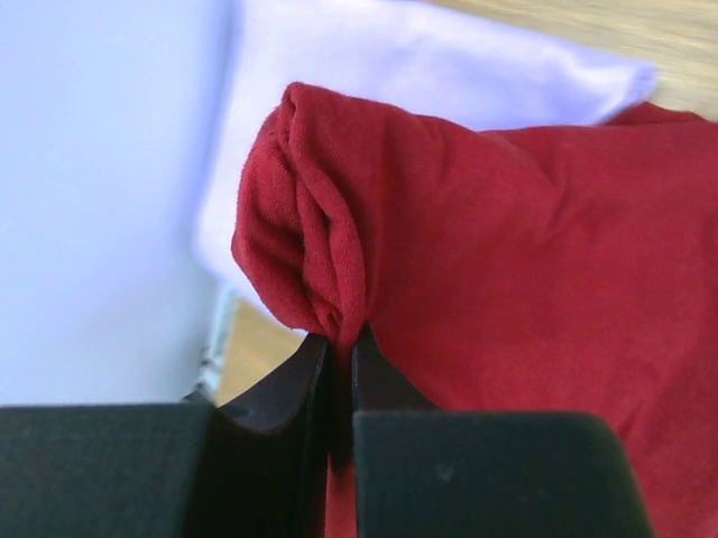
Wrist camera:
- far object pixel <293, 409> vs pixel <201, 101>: Pixel <201, 101>.
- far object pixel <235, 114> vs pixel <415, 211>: Pixel <235, 114>.
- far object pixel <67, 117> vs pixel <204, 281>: Pixel <204, 281>.
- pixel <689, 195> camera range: 17.5 centimetres.
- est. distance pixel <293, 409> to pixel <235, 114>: 27.1 centimetres.
